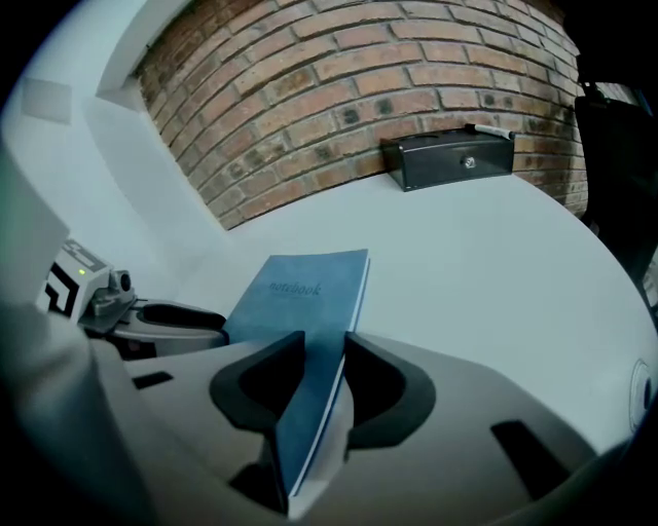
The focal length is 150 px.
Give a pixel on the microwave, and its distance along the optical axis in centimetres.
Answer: can't see any microwave
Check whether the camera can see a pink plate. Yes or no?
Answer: no
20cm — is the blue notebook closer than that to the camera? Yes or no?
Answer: yes
